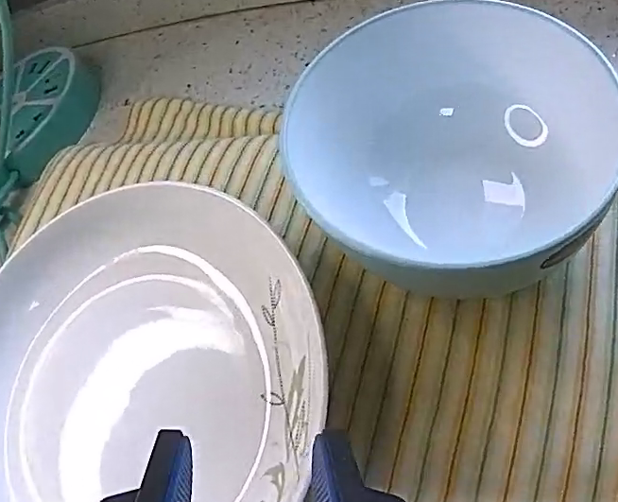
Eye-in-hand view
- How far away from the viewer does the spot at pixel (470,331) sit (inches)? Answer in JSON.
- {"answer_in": 7.6}
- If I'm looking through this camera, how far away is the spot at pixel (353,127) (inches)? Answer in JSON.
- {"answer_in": 7.8}
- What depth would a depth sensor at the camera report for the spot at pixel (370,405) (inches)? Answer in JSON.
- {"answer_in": 7.5}
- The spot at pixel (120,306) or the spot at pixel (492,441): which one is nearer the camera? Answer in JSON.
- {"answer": "spot at pixel (492,441)"}
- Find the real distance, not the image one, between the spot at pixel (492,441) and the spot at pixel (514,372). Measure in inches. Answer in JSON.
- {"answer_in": 0.9}
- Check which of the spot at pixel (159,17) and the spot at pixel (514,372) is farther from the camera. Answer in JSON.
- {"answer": "spot at pixel (159,17)"}
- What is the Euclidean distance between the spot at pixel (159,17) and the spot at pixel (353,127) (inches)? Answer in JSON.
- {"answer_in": 10.5}
